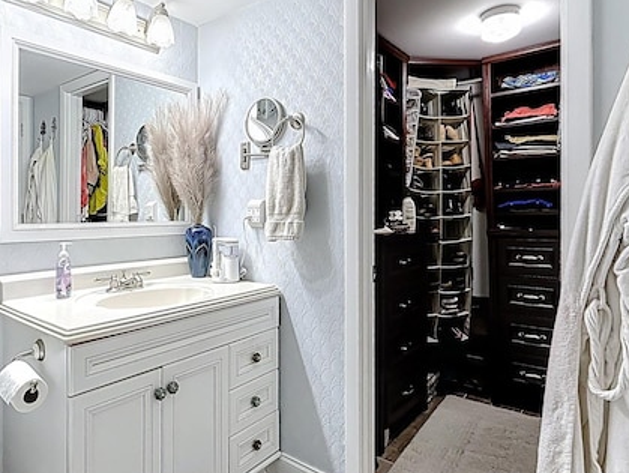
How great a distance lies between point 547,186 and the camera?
3.06 m

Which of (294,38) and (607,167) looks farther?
(294,38)

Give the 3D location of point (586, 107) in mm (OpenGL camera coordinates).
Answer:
(746, 357, -1425)

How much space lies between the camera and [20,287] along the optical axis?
156 centimetres

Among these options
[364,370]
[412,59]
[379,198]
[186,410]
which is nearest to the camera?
[186,410]

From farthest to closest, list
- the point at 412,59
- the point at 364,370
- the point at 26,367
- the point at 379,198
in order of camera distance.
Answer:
the point at 412,59, the point at 379,198, the point at 364,370, the point at 26,367

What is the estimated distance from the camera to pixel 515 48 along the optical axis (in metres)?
3.18

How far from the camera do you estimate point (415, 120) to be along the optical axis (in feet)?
10.6

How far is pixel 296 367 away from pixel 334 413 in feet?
0.82

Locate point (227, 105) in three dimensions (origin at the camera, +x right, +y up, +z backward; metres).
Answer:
(-0.43, 0.63, -2.24)

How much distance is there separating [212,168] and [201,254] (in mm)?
424

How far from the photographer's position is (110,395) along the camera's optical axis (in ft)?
4.28

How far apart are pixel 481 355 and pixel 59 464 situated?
9.30 ft

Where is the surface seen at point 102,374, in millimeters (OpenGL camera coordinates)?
(-632, -412, -1284)

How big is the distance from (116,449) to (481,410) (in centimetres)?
235

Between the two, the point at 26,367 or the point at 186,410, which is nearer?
the point at 26,367

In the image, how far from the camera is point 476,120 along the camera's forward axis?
3.51 meters

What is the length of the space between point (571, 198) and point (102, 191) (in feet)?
5.65

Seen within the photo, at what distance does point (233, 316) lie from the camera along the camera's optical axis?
1.79 meters

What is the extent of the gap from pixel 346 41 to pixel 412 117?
146 cm

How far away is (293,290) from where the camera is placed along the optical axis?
6.69 ft

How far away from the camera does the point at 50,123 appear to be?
1.71 m

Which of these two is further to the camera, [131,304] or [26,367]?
[131,304]
